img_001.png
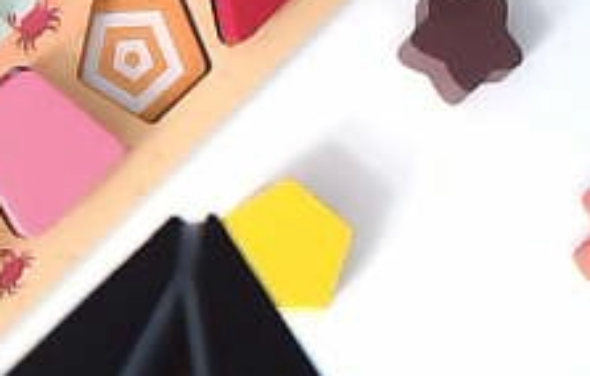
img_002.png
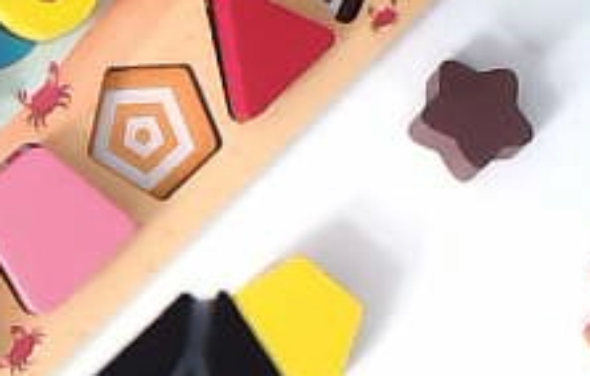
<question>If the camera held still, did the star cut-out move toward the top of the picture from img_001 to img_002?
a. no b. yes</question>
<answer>a</answer>
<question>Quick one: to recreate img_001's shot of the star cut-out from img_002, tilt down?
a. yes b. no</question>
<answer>a</answer>
